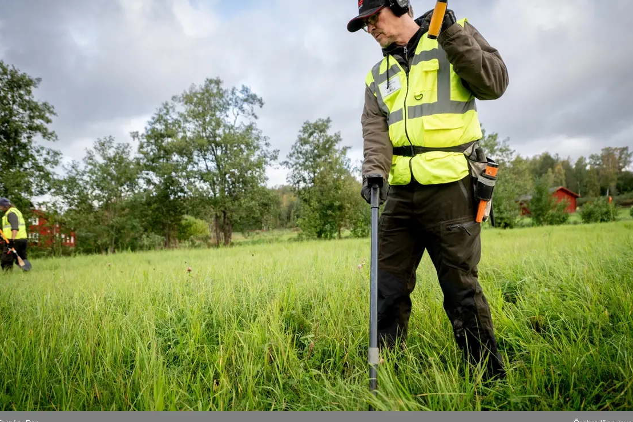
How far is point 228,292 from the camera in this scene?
3.14 m

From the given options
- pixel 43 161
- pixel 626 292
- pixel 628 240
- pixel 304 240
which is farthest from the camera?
pixel 304 240

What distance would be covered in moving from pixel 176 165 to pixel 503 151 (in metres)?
31.5

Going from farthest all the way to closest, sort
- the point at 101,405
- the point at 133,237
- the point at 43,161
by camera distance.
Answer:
1. the point at 133,237
2. the point at 43,161
3. the point at 101,405

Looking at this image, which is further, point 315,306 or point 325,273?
point 325,273

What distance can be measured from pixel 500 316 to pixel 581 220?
3215 centimetres

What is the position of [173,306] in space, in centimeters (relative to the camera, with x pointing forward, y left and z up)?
(300, 149, -98)

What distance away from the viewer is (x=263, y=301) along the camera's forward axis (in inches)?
119

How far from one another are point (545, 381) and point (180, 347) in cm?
240

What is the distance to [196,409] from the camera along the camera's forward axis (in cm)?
167

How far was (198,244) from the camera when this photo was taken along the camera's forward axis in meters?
22.5

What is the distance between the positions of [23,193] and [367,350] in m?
15.7

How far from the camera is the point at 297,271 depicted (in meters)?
4.38

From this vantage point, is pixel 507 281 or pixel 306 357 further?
pixel 507 281

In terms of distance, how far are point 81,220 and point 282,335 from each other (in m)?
25.7

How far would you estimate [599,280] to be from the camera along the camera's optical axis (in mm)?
3131

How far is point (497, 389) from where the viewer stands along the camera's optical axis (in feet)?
5.41

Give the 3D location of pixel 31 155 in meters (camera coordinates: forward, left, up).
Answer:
(11.21, 11.24, 2.19)

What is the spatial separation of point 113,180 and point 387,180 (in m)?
27.6

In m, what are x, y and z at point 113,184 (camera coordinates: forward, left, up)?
(23.34, 16.55, 2.21)

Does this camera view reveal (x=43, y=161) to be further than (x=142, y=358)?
Yes

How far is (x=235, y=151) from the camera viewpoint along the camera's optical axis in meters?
21.5

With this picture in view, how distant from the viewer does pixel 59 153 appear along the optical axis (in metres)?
15.0
